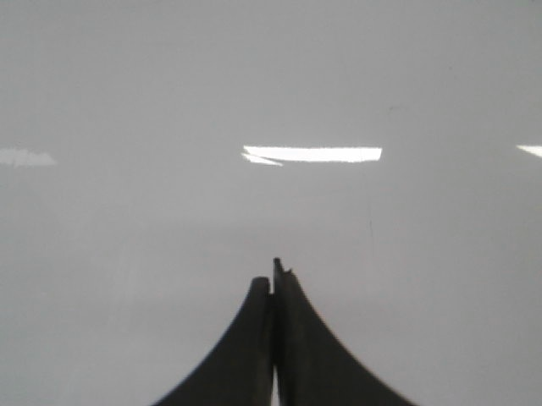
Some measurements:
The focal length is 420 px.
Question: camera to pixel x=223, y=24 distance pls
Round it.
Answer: 34 cm.

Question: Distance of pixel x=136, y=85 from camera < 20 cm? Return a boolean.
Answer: False

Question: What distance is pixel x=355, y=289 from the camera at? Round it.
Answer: 32 cm.

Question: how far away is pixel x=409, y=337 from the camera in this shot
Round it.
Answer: 32 cm.

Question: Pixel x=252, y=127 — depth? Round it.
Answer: 34 cm.

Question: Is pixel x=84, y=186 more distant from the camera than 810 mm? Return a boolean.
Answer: False

